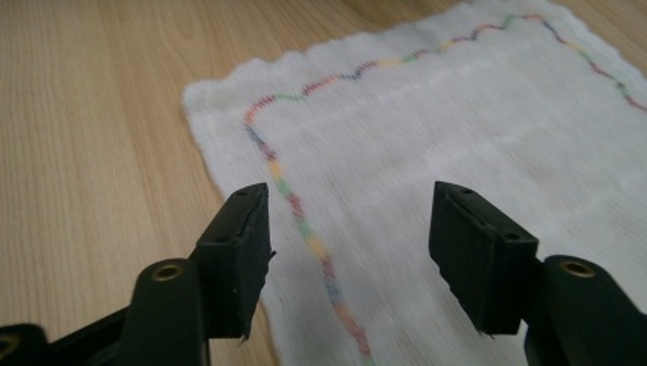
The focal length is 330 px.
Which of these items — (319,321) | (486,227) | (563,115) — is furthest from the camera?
(563,115)

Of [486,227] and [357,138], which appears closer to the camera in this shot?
[486,227]

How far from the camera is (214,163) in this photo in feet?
0.514

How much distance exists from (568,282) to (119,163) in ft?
0.555

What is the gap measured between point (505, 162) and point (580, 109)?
0.236 feet

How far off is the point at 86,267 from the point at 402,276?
0.417ft

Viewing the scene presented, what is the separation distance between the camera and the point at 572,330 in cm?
5.1

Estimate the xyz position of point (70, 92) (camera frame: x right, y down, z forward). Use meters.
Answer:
(-0.130, -0.047, 0.169)

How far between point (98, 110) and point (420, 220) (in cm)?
16.7

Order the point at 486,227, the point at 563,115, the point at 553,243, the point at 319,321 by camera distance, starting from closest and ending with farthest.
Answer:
the point at 486,227, the point at 319,321, the point at 553,243, the point at 563,115

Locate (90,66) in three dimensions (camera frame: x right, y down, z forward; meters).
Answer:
(-0.126, -0.064, 0.179)

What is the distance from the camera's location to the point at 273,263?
0.449 ft

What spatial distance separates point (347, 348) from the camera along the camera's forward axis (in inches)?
4.88

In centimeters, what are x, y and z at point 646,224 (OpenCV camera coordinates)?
(15.9, 2.0, 16.1)

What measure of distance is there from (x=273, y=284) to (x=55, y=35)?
19.0 cm

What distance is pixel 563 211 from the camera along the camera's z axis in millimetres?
160

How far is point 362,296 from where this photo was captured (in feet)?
0.438

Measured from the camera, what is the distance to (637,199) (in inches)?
6.63

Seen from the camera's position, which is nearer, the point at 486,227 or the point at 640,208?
the point at 486,227

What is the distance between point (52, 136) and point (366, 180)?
15.1cm

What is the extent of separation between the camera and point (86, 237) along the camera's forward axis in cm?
13.5

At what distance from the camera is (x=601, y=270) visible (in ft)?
0.207

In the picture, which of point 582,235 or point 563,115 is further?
point 563,115
